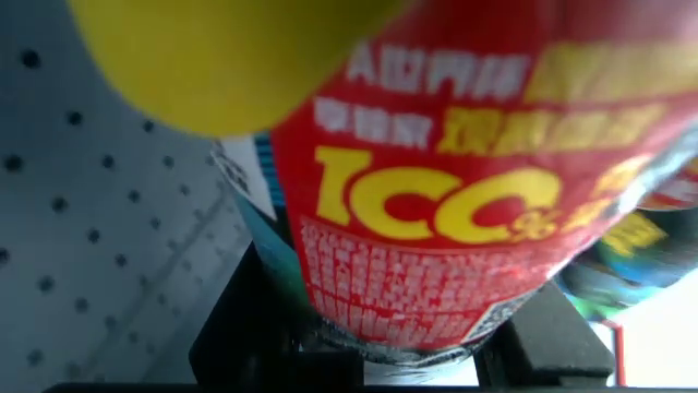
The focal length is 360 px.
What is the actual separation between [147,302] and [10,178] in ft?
0.365

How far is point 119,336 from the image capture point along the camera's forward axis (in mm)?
189

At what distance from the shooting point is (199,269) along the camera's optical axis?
0.794ft

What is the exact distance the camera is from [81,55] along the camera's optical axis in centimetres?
12.3

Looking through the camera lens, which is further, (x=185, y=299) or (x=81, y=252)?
(x=185, y=299)

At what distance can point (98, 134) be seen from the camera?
0.454 feet

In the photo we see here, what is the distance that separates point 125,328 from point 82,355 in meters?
0.025

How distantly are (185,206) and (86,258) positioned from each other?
6.1 centimetres

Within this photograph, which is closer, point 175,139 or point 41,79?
point 41,79

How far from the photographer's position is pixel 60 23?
0.374 ft

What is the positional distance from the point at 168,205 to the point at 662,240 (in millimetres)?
251

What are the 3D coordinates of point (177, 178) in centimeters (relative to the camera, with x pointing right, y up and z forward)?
(-9.4, 1.1, 19.2)

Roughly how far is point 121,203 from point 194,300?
0.362ft

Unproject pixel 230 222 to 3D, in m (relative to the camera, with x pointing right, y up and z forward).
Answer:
(-0.089, -0.017, 0.263)

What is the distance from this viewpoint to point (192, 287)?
0.240 m

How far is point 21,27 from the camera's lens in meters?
0.105

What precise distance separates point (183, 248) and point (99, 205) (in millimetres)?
75

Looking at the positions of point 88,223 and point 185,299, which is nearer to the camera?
point 88,223

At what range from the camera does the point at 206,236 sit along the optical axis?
0.785 feet

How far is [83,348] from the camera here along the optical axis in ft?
0.552

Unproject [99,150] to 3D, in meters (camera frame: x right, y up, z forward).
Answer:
(-0.101, 0.020, 0.141)
